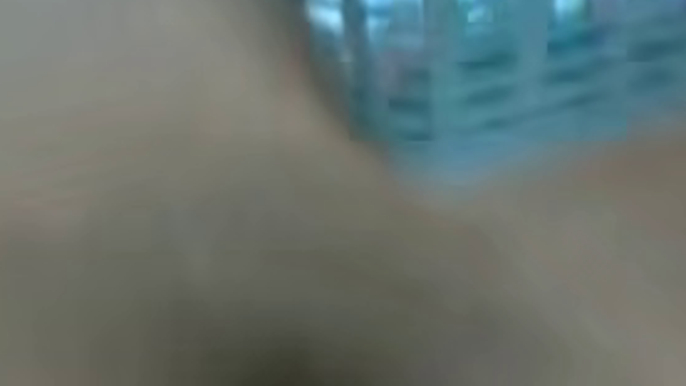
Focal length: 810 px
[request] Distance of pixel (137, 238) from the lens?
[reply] around 37.6 centimetres
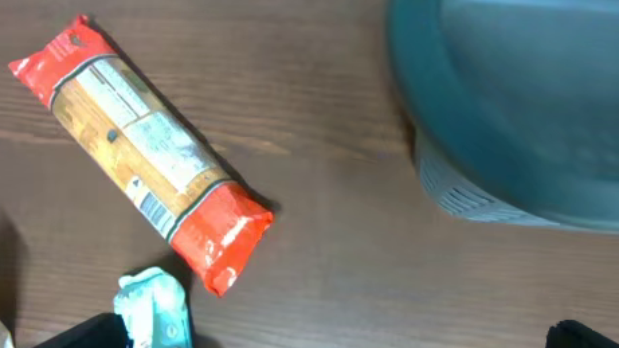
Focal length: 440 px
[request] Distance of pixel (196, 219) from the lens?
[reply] around 37.8 centimetres
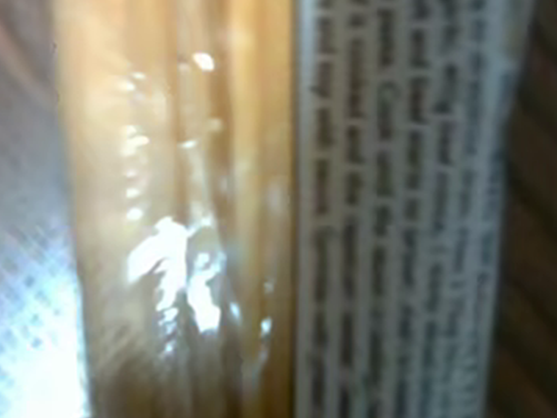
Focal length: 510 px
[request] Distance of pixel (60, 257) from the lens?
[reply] around 10.0 centimetres
